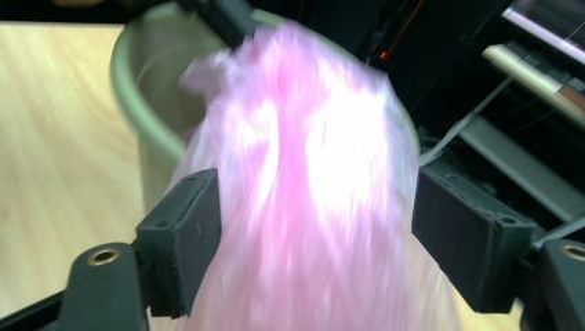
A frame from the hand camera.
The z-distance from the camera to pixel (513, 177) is 1665 mm.
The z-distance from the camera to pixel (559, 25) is 1347 mm.
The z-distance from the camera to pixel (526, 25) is 1386 mm.
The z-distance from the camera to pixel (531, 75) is 1203 mm.
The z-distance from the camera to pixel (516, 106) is 1633 mm.
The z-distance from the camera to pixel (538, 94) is 1180 mm.
